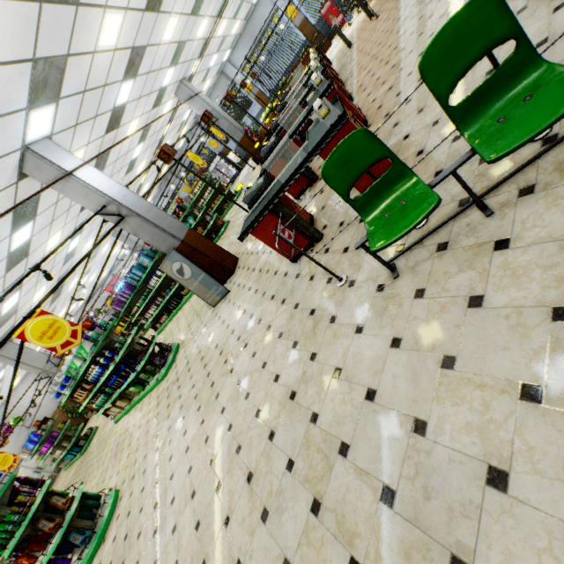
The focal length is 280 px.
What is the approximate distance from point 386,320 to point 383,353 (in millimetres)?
301

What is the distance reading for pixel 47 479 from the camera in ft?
18.4

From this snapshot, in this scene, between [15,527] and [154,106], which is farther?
[154,106]

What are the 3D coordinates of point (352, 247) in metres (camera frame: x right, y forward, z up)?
(0.86, 3.43, 0.42)

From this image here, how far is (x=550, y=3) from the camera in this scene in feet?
9.13

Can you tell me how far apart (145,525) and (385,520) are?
4.19m

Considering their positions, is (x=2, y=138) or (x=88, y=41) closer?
(x=2, y=138)

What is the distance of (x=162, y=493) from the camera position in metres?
4.20

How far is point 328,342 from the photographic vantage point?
9.44ft

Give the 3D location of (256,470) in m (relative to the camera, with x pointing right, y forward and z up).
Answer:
(-0.25, 2.76, -1.84)

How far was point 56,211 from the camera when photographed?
8.80 metres

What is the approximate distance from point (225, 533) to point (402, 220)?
3213 millimetres

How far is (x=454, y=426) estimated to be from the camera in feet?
5.21

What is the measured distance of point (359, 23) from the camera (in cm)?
1279

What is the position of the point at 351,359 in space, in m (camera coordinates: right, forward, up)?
(0.61, 2.49, -0.69)

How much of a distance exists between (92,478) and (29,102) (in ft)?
33.4

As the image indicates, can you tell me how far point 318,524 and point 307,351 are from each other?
146cm

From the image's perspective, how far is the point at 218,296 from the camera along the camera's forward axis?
7184mm

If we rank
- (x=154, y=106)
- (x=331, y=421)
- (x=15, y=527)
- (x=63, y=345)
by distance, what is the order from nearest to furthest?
1. (x=331, y=421)
2. (x=63, y=345)
3. (x=15, y=527)
4. (x=154, y=106)

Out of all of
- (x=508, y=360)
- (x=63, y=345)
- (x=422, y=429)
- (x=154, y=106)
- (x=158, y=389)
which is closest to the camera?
(x=508, y=360)

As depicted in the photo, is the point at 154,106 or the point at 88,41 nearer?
the point at 88,41

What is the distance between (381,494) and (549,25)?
424 cm

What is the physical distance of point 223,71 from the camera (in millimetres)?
20297
